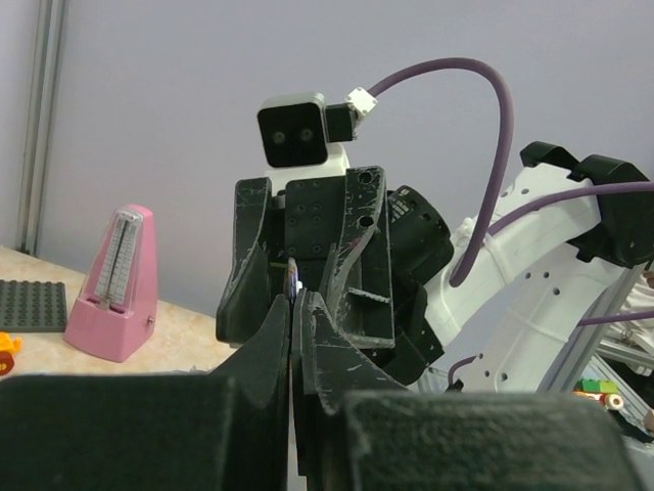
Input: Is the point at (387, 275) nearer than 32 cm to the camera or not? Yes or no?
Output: yes
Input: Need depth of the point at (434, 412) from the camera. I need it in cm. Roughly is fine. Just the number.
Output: 3
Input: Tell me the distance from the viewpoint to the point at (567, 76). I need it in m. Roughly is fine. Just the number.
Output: 0.70
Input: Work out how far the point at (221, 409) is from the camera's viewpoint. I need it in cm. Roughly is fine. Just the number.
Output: 3
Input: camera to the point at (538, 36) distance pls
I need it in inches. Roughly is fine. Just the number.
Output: 27
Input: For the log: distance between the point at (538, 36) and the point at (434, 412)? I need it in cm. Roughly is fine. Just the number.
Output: 80
